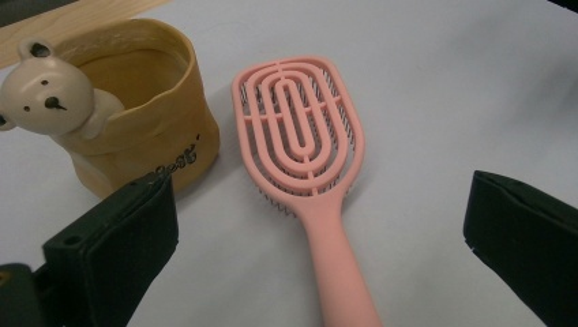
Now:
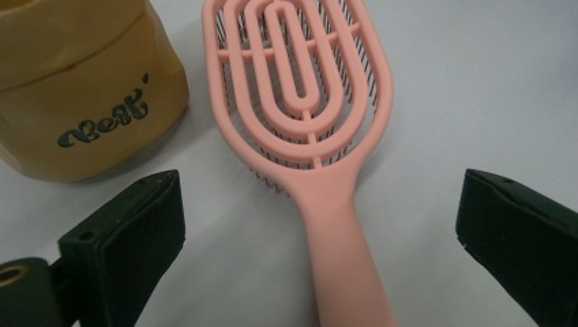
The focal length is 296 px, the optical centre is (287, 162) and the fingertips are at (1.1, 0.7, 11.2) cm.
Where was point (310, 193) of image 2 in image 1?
[310, 214]
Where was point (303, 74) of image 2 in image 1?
[303, 130]
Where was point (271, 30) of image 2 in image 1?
[280, 101]
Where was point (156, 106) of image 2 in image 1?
[201, 155]
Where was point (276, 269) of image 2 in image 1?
[287, 271]
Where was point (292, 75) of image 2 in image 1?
[295, 131]
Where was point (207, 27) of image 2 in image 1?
[236, 99]
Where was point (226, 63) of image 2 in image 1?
[250, 124]
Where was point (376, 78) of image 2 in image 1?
[353, 132]
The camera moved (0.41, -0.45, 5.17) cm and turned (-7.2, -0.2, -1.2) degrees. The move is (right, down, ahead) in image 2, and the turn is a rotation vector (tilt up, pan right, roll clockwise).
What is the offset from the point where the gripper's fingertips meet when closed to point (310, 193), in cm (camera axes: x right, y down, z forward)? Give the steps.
Match in image 1: (310, 214)
Lens distortion: small, but the point shifts too little to triangulate reliably
Depth by eye ≈ 11.1 cm
Right of the camera = (x − centre x) × depth ÷ focal length = (310 − 287) × 11.1 ÷ 296 = 0.9 cm
Down from the camera = (y − centre y) × depth ÷ focal length = (193 − 162) × 11.1 ÷ 296 = 1.2 cm
From the fingertips = (right, down, depth) − fingertips = (0.9, 1.2, 11.1) − (1.1, 0.7, 11.2) = (-0.2, 0.5, -0.1) cm
If I closed now, would that point be between the fingertips? yes
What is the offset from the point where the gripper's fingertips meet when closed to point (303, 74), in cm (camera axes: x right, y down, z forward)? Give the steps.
Match in image 1: (303, 130)
Lens distortion: small
Corrected for the turn = (303, 130) rotated by (7.2, 0.2, 1.2) degrees = (305, 92)
Parallax in y = 92 − 74 = 18 px
Pixels from centre = 92 − 162 = -70 px
Depth = (focal length × move down − pixels from centre × move ahead) ÷ parallax = (296 × (-0.45) − (-70) × 5.17) ÷ 18 = (-133.2 − (-361.9)) ÷ 18 = 228.7 ÷ 18 = 12.7 cm
Right of the camera = (x − centre x) × depth ÷ focal length = (303 − 287) × 12.7 ÷ 296 = 0.7 cm
Down from the camera = (y − centre y) × depth ÷ focal length = (74 − 162) × 12.7 ÷ 296 = -3.8 cm
From the fingertips = (right, down, depth) − fingertips = (0.7, -3.8, 12.7) − (1.1, 0.7, 11.2) = (-0.4, -4.5, 1.5) cm
If I closed now, would that point be between the fingertips? no
